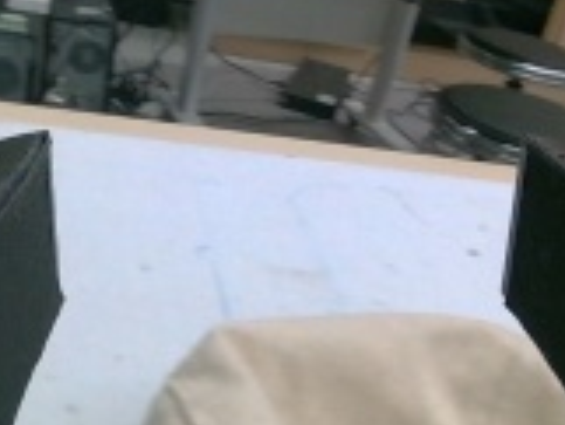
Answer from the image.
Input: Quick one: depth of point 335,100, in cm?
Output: 247.1cm
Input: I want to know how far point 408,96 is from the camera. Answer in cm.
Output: 269.2cm
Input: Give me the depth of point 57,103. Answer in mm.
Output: 1689mm
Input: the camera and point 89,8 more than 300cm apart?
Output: No
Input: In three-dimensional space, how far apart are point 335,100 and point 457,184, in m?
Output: 2.009m
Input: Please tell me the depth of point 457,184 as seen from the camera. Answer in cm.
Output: 49.2cm
